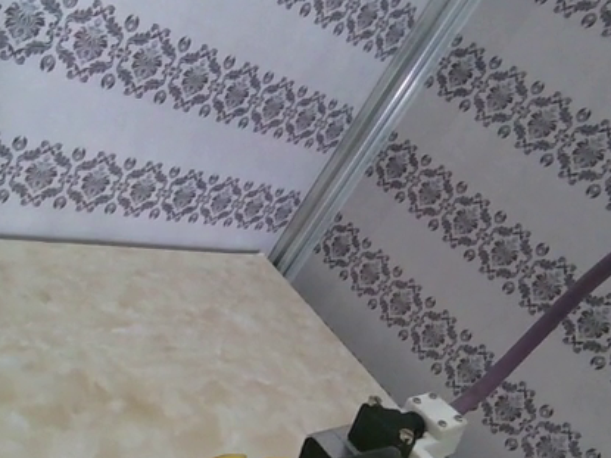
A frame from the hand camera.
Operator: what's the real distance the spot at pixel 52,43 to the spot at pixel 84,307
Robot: 22.9 centimeters
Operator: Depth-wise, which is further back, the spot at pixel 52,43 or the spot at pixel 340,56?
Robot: The spot at pixel 340,56
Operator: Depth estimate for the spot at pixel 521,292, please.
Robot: 67.3 centimeters
